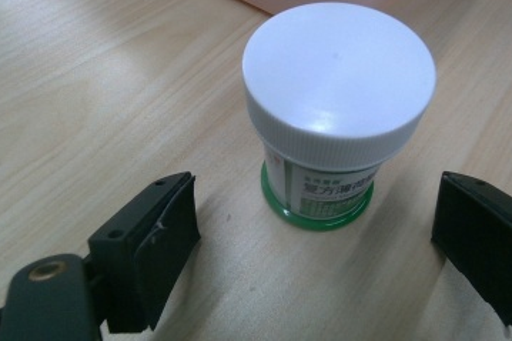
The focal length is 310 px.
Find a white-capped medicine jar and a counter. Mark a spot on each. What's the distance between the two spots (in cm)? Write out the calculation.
White-capped medicine jar: pixel (333, 112), depth ≈ 5.8 cm
Counter: pixel (90, 106), depth ≈ 12.7 cm
Offset in the image plane ≈ 9.1 cm
Depth offset = 12.7 - 5.8 = 6.9 cm
Straight-line distance = sqrt(offset in the image plane^2 + depth offset^2) = sqrt(9.1^2 + 6.9^2) = 11.4 cm
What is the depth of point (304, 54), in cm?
6.5
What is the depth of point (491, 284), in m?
0.068
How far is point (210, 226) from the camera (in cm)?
10.3
